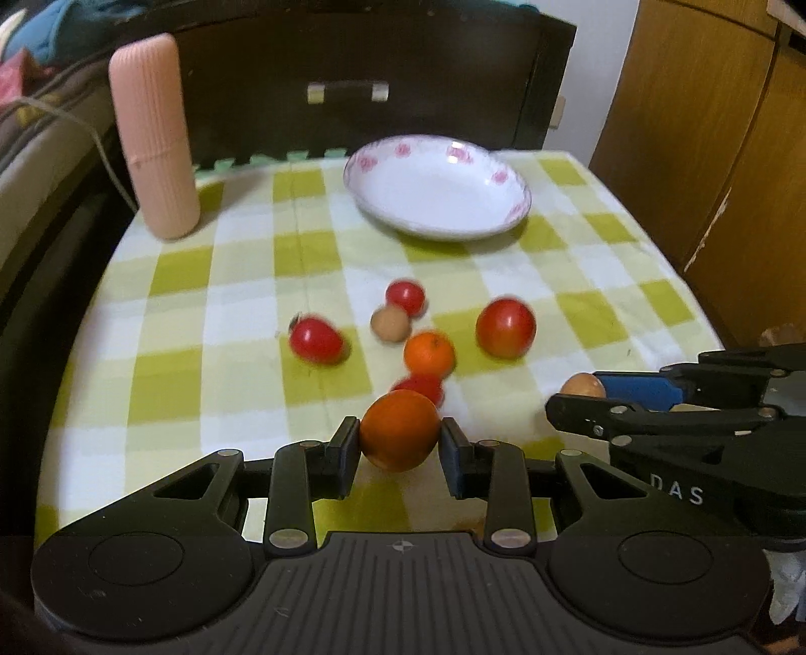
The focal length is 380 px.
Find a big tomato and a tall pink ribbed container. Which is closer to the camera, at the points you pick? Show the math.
Big tomato: pixel (506, 328), depth ~ 23.9 cm
Tall pink ribbed container: pixel (153, 136), depth ~ 21.4 cm
Depths: 21.4 < 23.9
Closer: tall pink ribbed container
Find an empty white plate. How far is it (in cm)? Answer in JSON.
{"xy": [439, 202], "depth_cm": 35.9}
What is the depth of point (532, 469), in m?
0.094
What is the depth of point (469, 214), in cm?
35.3
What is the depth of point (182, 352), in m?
0.233
